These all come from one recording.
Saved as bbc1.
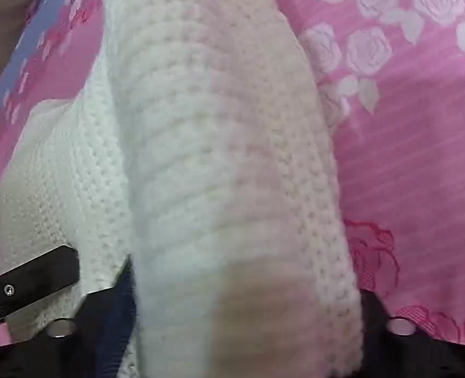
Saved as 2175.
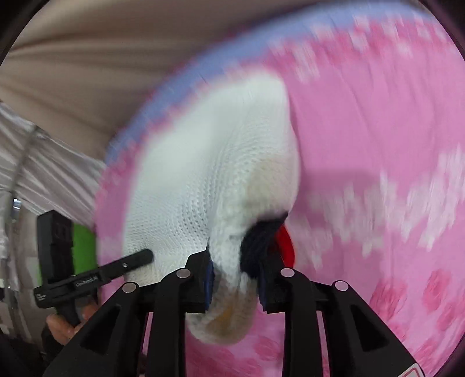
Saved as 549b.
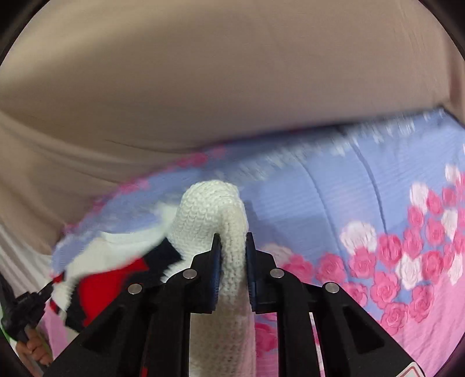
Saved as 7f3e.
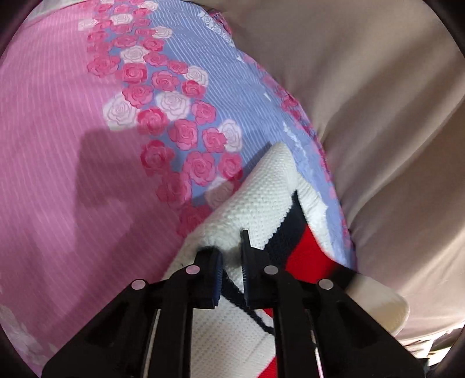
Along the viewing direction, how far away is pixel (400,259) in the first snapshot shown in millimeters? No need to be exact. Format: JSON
{"answer_mm": 105}
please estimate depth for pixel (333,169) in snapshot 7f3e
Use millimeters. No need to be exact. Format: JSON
{"answer_mm": 411}
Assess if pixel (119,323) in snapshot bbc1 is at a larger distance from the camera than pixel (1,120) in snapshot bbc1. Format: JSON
{"answer": false}
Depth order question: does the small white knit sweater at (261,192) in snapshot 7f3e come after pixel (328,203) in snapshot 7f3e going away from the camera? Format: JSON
{"answer": false}
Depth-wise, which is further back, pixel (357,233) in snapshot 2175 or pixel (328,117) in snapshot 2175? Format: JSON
{"answer": "pixel (328,117) in snapshot 2175"}
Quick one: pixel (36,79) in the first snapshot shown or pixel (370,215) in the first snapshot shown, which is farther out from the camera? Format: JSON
{"answer": "pixel (36,79) in the first snapshot shown"}
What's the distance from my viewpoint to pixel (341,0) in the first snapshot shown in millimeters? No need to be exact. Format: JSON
{"answer_mm": 127}
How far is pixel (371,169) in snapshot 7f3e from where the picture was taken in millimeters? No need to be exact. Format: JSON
{"answer_mm": 311}
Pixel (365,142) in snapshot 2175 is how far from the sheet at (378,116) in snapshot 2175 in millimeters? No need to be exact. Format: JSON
{"answer_mm": 37}
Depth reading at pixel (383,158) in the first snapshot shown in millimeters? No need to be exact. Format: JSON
{"answer_mm": 111}
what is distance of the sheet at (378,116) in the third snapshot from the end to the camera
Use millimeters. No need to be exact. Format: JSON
{"answer_mm": 127}
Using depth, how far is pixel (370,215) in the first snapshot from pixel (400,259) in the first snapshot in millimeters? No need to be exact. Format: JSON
{"answer_mm": 19}
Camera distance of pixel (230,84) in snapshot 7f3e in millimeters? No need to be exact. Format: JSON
{"answer_mm": 223}
